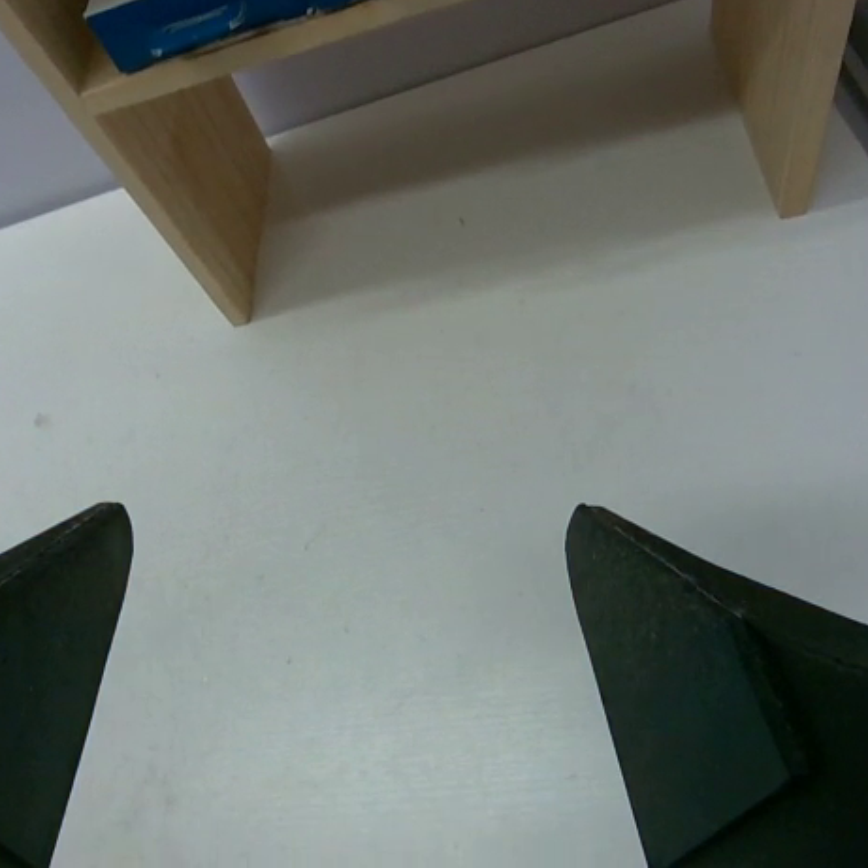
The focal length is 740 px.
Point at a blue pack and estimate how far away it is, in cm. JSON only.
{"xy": [149, 12], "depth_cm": 35.9}
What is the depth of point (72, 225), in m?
0.716
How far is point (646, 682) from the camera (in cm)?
10.6
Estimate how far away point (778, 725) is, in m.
0.073
